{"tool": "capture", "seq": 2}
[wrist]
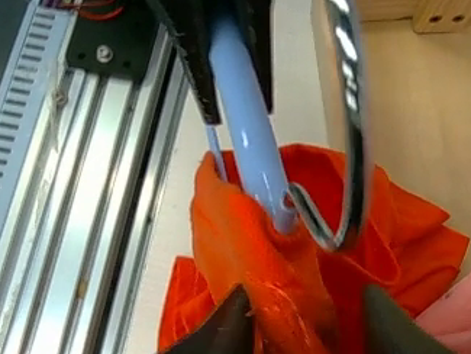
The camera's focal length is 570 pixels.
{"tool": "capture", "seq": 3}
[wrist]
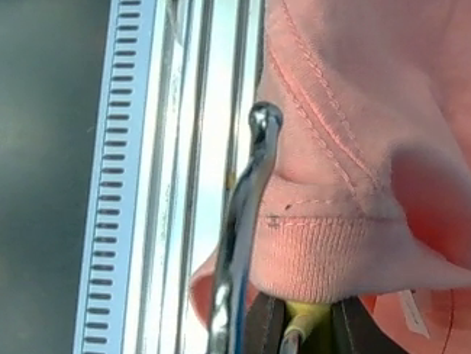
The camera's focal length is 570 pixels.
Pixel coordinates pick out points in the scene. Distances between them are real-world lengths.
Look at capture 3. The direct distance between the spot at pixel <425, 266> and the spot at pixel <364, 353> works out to 6.5 cm.
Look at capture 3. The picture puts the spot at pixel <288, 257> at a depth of 12.3 cm.
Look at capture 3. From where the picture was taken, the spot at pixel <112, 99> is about 48.2 cm away.
